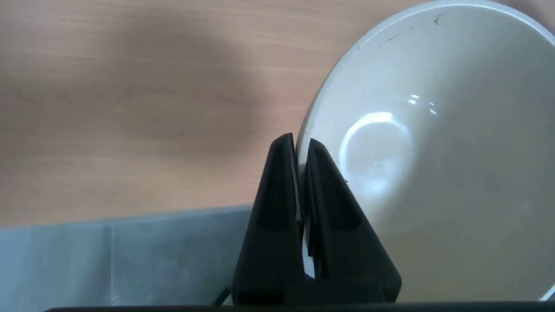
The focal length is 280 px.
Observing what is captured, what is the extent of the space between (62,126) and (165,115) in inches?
3.49

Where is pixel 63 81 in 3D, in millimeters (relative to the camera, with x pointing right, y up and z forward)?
(-197, 73, 259)

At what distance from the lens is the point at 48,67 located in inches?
10.06

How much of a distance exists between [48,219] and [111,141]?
84mm

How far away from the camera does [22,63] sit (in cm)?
24.9

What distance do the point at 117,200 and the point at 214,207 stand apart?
88 mm

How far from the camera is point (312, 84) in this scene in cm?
33.8

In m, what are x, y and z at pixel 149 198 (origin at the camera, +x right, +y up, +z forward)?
(-0.120, -0.036, 0.266)

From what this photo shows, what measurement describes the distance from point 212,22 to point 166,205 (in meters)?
0.20

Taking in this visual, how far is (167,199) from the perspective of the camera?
0.27m

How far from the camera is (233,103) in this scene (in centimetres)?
30.7

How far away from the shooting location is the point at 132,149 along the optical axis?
0.886 ft

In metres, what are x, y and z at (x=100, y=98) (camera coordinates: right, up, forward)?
(-0.168, 0.058, 0.267)

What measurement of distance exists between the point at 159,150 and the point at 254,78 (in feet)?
0.42

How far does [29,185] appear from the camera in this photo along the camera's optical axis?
24.1 cm

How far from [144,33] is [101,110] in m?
0.09

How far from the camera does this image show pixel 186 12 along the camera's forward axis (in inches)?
11.95

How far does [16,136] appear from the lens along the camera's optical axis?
0.796ft
